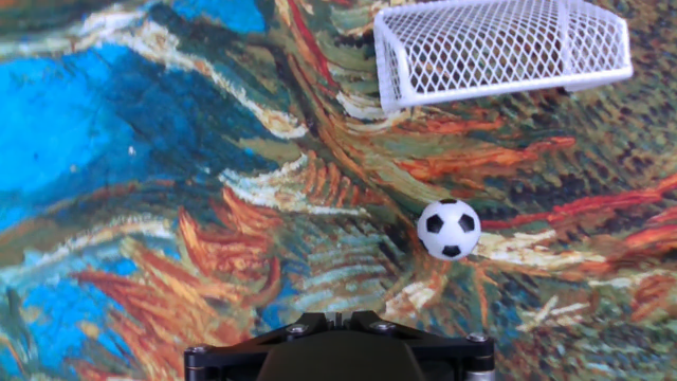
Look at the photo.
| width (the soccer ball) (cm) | 3.5 |
